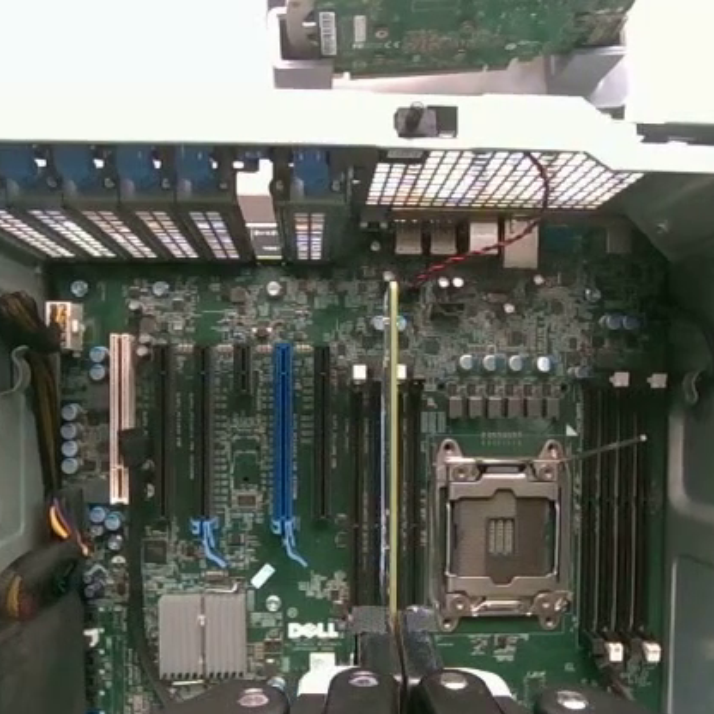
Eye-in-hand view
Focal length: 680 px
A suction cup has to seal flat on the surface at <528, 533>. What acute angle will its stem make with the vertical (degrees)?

5 deg

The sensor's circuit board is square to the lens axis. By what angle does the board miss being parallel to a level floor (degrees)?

9 deg

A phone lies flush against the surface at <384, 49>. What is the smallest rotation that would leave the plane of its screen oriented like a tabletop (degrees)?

89 deg

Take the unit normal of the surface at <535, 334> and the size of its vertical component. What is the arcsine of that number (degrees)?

88 deg

